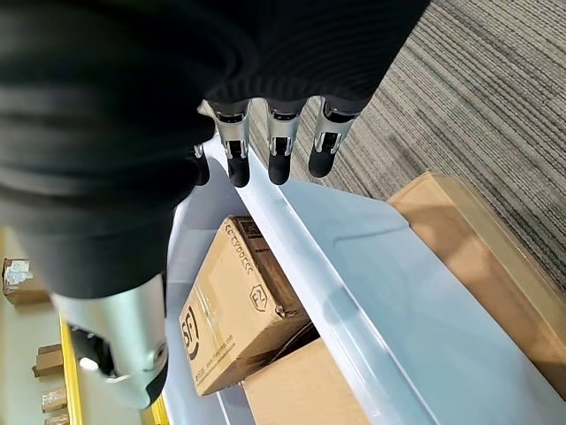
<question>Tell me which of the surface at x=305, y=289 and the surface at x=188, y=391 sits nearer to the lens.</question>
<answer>The surface at x=305, y=289</answer>
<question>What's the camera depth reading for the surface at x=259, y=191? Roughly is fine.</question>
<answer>8 inches</answer>
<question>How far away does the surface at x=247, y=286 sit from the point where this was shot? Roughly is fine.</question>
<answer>11 inches</answer>
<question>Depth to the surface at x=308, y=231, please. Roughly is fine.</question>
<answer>7 inches</answer>
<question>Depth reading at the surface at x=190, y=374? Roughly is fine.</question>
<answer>17 inches</answer>
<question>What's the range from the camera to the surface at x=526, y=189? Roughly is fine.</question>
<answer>18 inches</answer>
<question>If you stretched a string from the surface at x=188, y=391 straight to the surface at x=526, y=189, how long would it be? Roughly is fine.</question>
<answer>25 inches</answer>
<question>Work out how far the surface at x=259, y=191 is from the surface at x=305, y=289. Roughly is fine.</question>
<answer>3 inches</answer>
